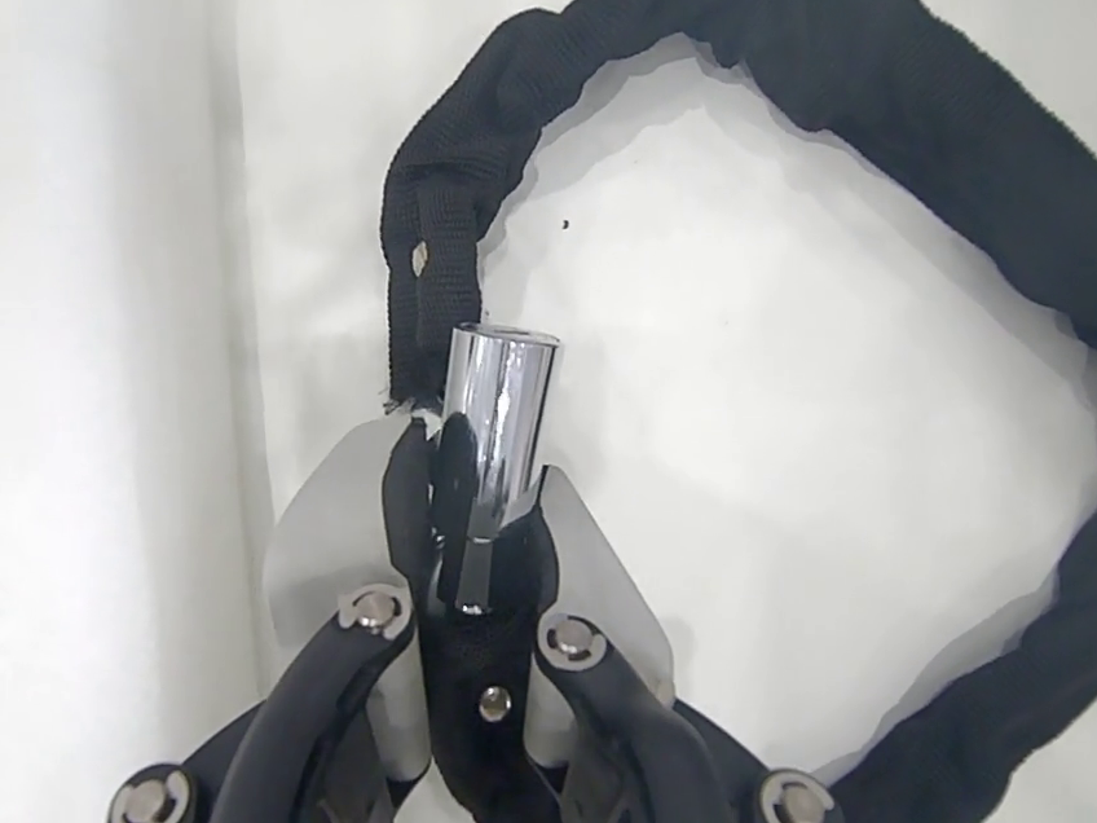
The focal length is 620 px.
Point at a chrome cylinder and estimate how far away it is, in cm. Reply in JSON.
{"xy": [499, 372], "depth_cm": 10.5}
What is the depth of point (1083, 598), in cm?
13.2
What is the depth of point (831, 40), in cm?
12.2
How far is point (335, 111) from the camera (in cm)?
14.4
